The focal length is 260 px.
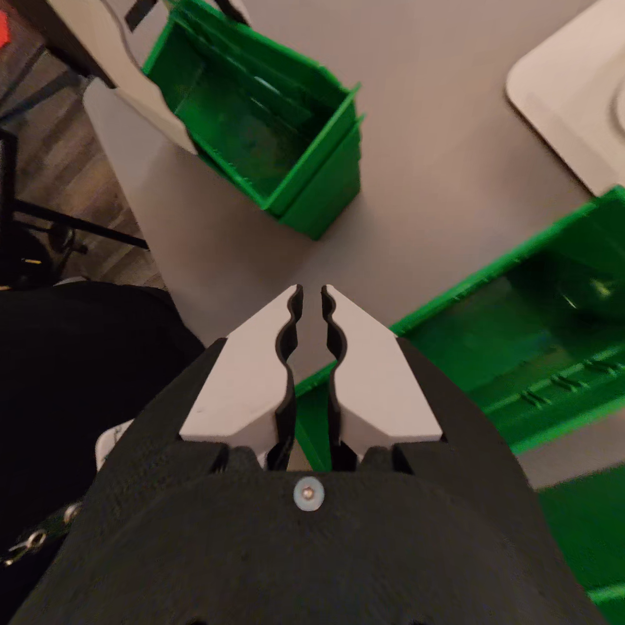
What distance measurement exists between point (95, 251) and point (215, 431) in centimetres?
227.7

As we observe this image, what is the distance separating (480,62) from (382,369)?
361 millimetres

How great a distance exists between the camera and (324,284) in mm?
311

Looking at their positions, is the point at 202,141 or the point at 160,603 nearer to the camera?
the point at 160,603

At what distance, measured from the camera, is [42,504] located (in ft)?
0.592

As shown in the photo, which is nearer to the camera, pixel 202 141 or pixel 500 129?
pixel 202 141

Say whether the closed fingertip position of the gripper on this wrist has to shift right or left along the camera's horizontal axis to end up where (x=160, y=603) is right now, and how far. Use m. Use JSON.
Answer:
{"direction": "left", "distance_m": 0.022}

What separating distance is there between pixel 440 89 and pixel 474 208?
0.447 feet

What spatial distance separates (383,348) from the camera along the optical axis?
3.53 inches

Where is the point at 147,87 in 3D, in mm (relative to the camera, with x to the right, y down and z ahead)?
(-113, -155, 180)

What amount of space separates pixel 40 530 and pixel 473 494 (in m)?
0.265

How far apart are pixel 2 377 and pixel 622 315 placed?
469 millimetres

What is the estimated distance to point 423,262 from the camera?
27.7 centimetres

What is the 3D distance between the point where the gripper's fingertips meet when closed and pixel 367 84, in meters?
0.297

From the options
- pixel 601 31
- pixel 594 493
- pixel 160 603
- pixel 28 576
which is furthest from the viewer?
pixel 601 31

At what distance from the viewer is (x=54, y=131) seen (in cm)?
193.9

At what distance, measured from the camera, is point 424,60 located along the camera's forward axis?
28.4cm

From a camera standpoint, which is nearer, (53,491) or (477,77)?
(53,491)

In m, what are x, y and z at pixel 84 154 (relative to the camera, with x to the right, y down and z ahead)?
(-1.587, -1.096, 1.822)

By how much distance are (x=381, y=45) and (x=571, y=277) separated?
0.318 metres

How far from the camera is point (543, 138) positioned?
9.76 inches

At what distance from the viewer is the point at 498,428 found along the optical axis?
185mm

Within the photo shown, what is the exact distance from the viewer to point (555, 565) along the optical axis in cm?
4.4

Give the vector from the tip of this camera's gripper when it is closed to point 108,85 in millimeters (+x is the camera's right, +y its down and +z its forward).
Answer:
(-132, -131, 17)

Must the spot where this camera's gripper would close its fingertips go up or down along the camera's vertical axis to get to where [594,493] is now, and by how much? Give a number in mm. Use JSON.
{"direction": "down", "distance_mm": 159}

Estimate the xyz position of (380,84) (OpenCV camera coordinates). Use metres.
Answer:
(0.077, -0.259, 0.298)

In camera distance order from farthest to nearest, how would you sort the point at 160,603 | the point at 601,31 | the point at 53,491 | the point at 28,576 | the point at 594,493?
the point at 601,31 → the point at 594,493 → the point at 53,491 → the point at 28,576 → the point at 160,603
